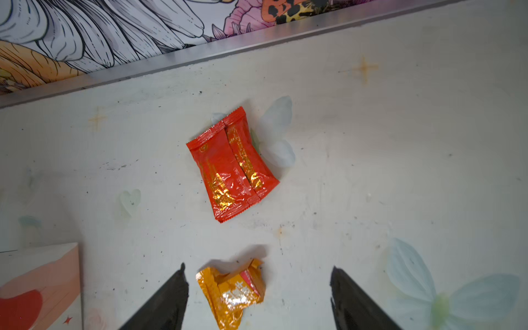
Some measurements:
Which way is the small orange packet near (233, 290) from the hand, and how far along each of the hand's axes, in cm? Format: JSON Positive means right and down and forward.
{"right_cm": -2.4, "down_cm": 9.9, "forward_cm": 6.0}
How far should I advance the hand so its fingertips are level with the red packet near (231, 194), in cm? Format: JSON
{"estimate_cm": 11.6}
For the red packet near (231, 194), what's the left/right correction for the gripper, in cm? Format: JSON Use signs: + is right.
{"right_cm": -2.8}
